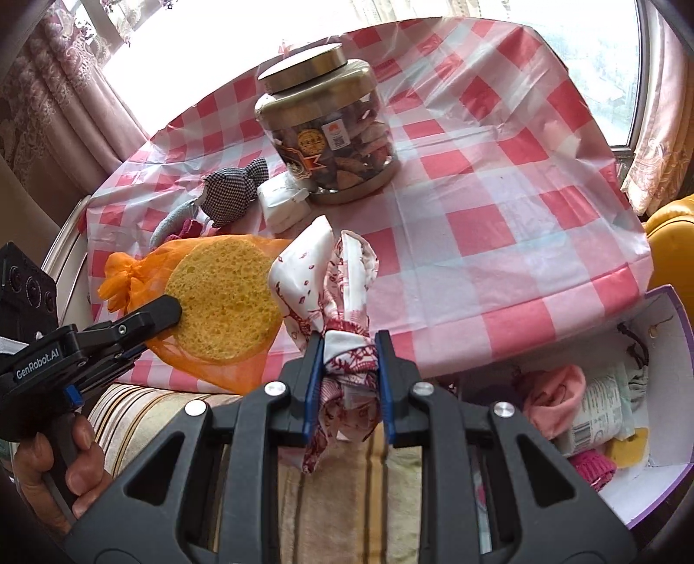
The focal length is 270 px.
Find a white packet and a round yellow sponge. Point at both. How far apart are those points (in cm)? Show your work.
White packet: at (282, 202), depth ≈ 29.4 cm
Round yellow sponge: at (224, 300), depth ≈ 14.8 cm
Gap in the image plane ≈ 9.6 cm
Depth gap = 29.4 - 14.8 = 14.6 cm
Total distance = √(gap in the image plane² + depth gap²) = √(9.6² + 14.6²) = 17.5 cm
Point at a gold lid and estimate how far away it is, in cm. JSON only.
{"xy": [309, 71], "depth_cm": 19.8}
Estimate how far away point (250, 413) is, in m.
0.065
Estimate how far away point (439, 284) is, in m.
0.215
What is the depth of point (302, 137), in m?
0.235
